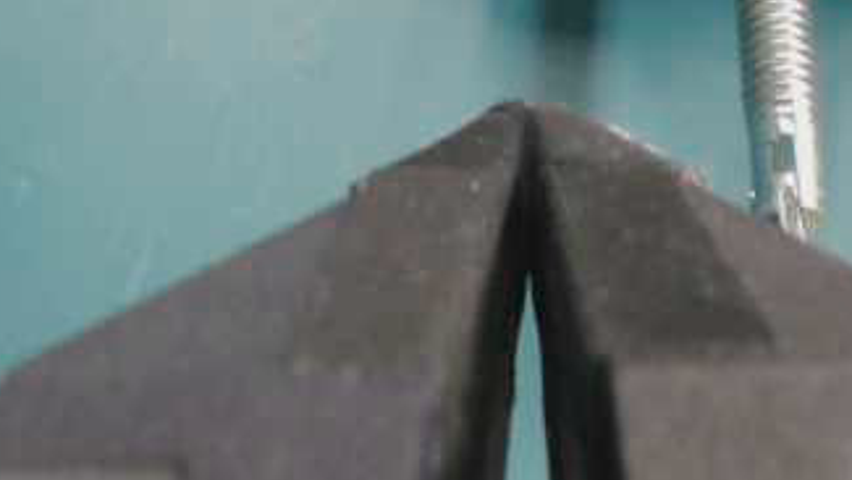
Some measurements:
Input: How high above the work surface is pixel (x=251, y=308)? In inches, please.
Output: Its height is 7.6 in.
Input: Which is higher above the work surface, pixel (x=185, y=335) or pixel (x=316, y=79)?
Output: Pixel (x=185, y=335) is higher.
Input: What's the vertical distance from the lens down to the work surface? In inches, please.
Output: The camera is at 10.5 in.
